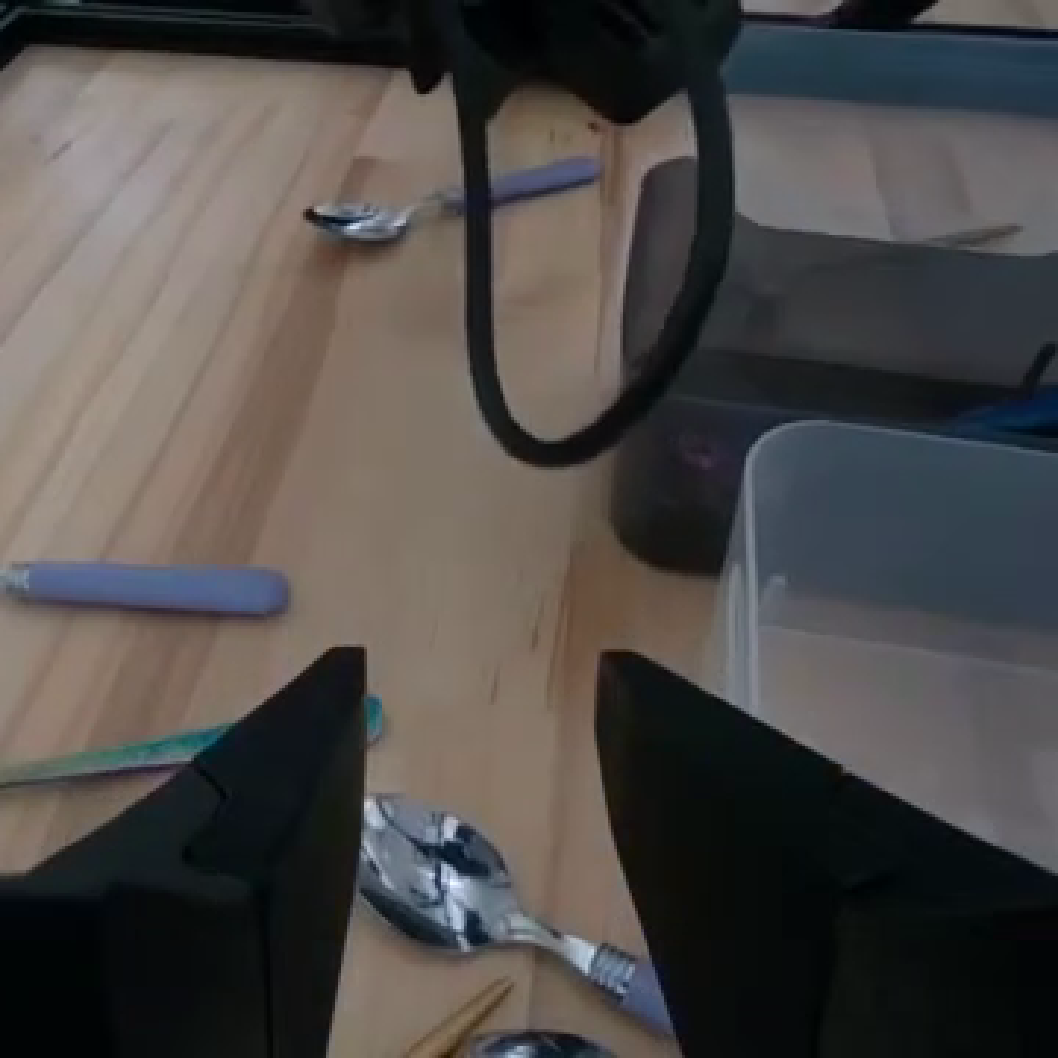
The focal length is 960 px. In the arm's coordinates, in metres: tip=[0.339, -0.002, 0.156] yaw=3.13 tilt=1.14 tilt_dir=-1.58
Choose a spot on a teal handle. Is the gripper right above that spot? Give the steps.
Teal handle: pixel (89, 762)
Spot straight below the gripper: below the picture
Error right in the picture ≈ -0.107 m
Error up in the picture ≈ 0.090 m
Picture right, in the arm's axes = (cos(yaw), sin(yaw)) = (cos(3.13), sin(3.13)) = (-1.000, 0.012)
Picture up, in the arm's axes = (-sin(yaw), cos(yaw)) = (-0.012, -1.000)
Move = error right × picture right + error up × picture up = -0.107 × (-1.000, 0.012) + 0.090 × (-0.012, -1.000) = (0.106, -0.091) m
Target = tip + move = (0.339, -0.002) + (0.106, -0.091) = (0.445, -0.093) m
Distance to move = √(0.106² + (-0.091)²) = 0.140 m
Lined up (within 0.02 m)? 0.140 ≥ 0.02, so no
